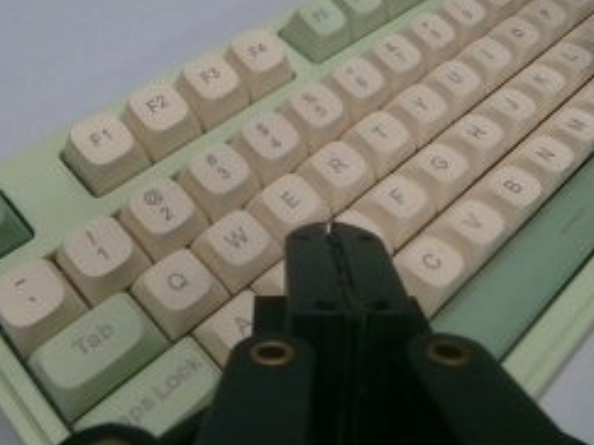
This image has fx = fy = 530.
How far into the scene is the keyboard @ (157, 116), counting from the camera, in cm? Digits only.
15
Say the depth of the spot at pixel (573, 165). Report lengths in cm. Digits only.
16
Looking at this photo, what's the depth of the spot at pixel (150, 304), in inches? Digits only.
5
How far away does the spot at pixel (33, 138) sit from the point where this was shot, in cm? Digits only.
19
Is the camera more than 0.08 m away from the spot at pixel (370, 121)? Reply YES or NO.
YES.
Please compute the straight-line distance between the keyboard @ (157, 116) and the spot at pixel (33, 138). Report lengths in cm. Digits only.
7
